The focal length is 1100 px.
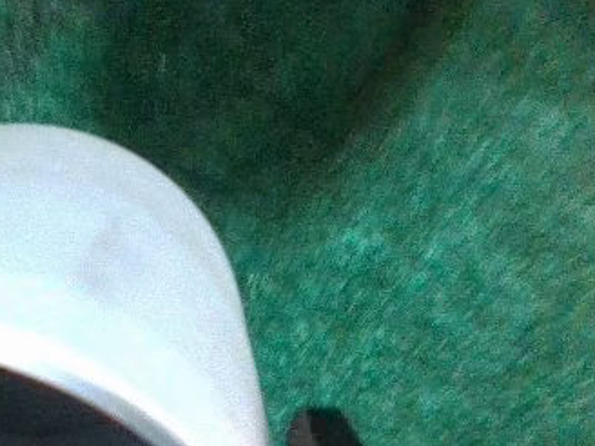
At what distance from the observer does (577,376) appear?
10.70 inches

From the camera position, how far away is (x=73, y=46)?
0.245m

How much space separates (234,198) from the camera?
25.7cm

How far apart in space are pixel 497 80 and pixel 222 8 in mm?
63

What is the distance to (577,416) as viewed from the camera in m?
0.275

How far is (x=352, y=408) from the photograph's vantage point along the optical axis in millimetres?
274

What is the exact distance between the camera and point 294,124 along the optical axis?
251mm

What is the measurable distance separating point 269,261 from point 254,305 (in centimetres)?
1.2

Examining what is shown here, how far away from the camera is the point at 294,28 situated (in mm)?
245

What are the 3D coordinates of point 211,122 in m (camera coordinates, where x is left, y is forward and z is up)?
(0.020, 0.251, 0.023)

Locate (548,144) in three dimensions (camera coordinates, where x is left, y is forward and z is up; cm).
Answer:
(-5.6, 25.4, 1.8)

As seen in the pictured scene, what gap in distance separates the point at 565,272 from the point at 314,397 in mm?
66

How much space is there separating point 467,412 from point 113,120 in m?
0.111

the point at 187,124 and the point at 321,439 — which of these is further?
the point at 187,124

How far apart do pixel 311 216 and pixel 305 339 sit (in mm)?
31

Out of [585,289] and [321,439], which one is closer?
[321,439]

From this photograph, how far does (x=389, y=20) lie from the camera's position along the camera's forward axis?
0.245 metres

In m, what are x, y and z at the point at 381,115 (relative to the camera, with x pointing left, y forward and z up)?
(-0.019, 0.251, 0.024)

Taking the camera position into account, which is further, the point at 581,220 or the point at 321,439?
the point at 581,220

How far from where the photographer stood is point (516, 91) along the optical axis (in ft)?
0.819

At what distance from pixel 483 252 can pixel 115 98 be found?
93 millimetres
